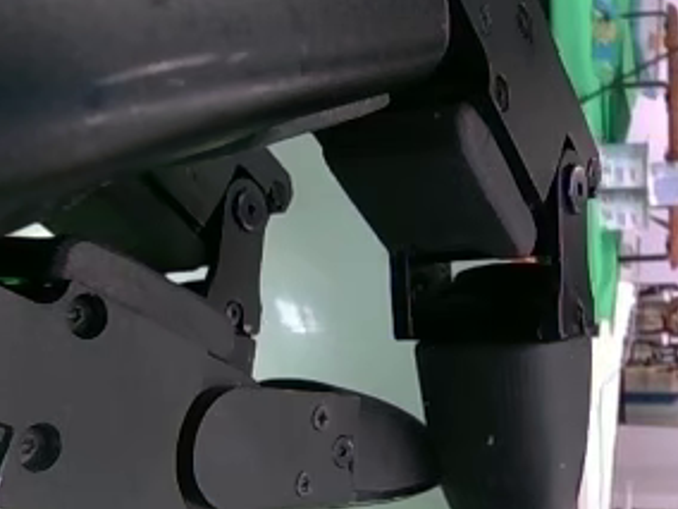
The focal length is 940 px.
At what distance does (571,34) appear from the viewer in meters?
0.971

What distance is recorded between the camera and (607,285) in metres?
1.153

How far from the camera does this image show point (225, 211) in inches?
5.11

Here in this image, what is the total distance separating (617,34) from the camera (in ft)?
3.659

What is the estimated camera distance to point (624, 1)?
126.0 cm

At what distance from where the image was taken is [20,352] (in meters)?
0.087
